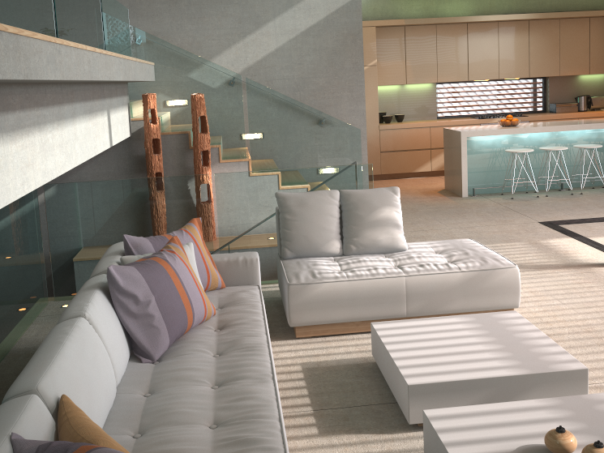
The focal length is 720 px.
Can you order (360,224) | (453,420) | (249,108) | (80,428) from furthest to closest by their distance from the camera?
(249,108) → (360,224) → (453,420) → (80,428)

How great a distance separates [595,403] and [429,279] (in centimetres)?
172

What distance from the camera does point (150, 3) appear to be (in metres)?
8.84

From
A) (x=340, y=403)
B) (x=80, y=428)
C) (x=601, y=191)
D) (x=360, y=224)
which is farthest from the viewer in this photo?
(x=601, y=191)

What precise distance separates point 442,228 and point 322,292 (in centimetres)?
349

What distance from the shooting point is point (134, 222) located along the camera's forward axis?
19.4ft

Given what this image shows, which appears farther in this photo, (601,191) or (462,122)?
(462,122)

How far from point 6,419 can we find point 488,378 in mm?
2229

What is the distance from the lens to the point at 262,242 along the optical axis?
239 inches

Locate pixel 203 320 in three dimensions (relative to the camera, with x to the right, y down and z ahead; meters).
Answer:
(-0.54, 0.52, 4.00)

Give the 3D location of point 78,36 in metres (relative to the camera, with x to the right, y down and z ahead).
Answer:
(-1.52, -1.29, 4.77)

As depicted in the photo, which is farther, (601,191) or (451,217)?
(601,191)

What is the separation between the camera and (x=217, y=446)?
106 inches

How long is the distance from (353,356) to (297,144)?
13.0 ft

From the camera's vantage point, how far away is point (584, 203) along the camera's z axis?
889 cm

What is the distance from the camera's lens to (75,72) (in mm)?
3662

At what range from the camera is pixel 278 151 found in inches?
317

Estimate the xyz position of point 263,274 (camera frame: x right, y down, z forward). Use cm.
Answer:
(-32, 40, 612)

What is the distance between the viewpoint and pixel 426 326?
13.9 feet

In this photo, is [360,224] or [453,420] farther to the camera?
[360,224]

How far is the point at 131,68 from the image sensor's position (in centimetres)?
583

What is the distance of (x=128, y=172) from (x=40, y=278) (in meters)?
2.32

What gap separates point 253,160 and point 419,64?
187 inches
